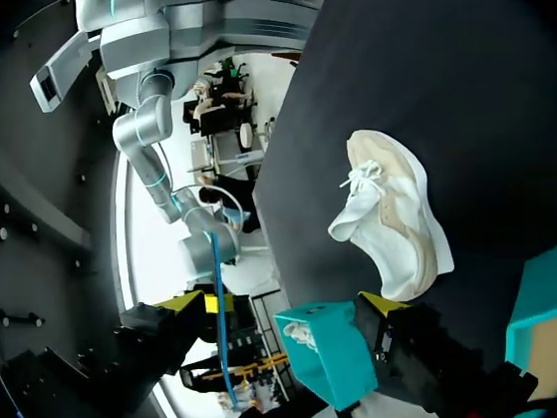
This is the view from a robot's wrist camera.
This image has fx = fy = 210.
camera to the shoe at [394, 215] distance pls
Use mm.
about 235 mm
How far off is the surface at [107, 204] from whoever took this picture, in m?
about 2.733 m
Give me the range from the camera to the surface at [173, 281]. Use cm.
about 282.8 cm
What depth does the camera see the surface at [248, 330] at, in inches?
about 97.0 in
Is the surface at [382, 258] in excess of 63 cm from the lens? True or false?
false
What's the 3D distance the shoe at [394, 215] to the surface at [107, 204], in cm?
about 397.1 cm
